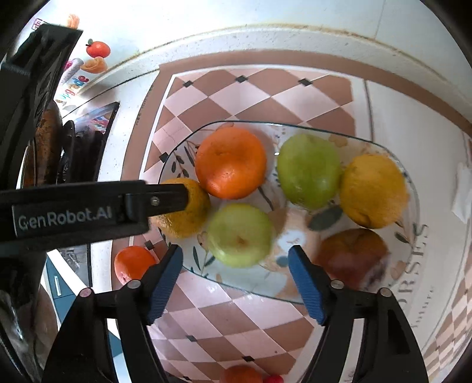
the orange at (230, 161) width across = 59 millimetres
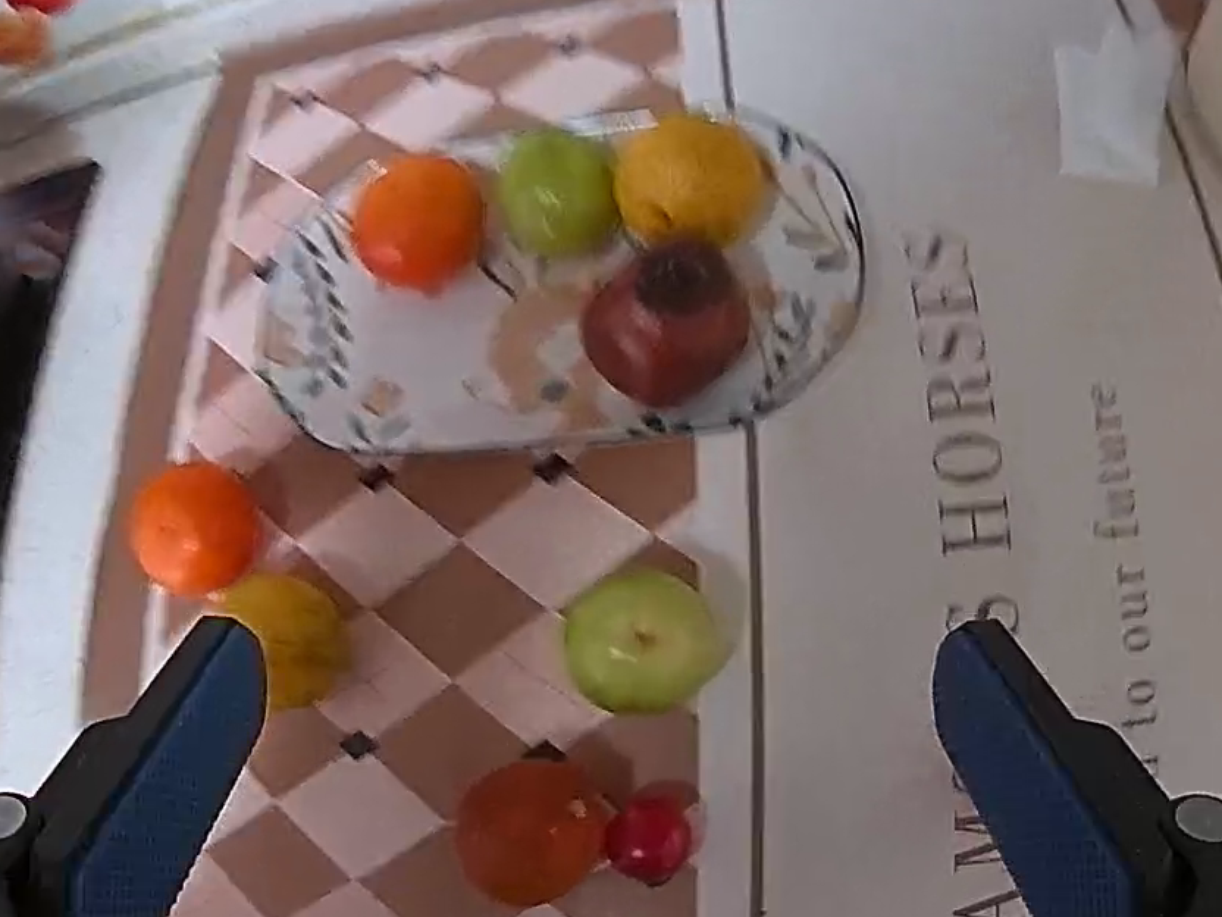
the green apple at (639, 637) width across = 52 millimetres
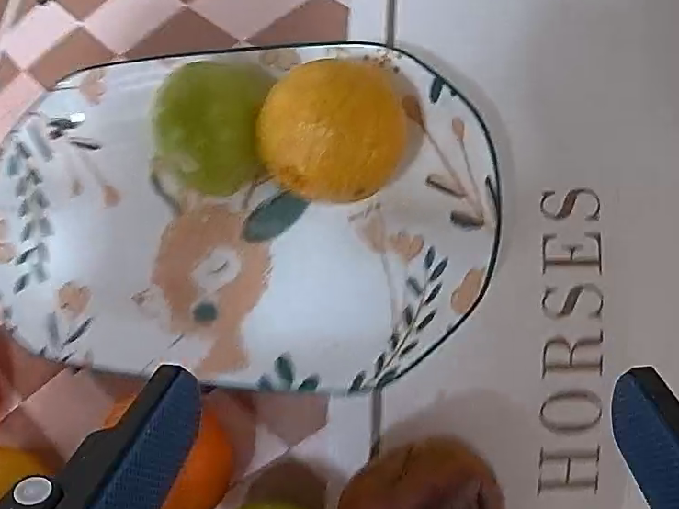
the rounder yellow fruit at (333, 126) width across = 60 millimetres
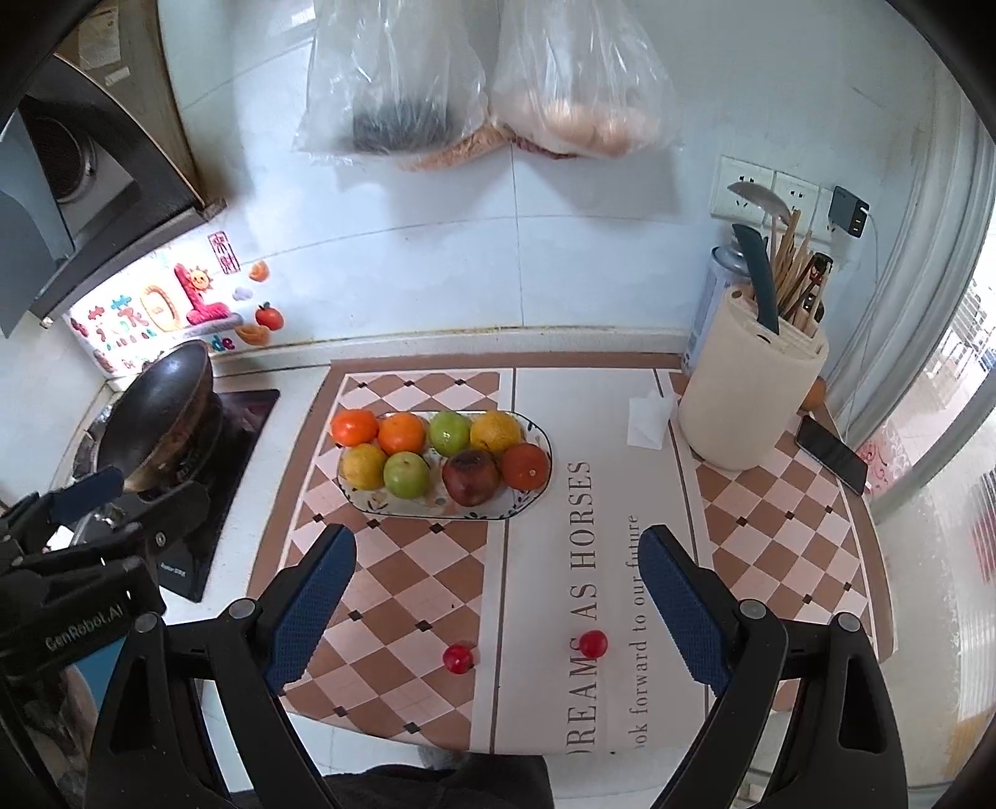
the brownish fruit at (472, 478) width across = 61 millimetres
